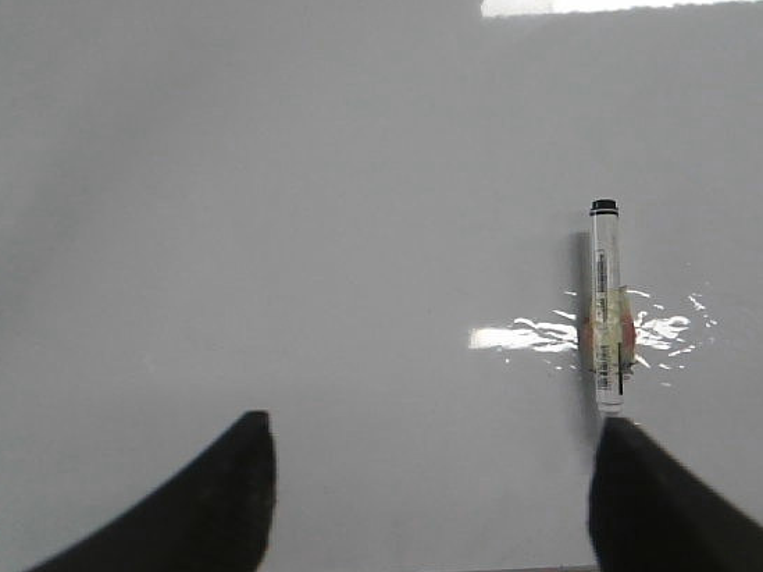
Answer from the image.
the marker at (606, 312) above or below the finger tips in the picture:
above
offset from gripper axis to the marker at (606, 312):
right: 9.6 centimeters, then down: 8.1 centimeters
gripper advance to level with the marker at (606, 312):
24.1 centimeters
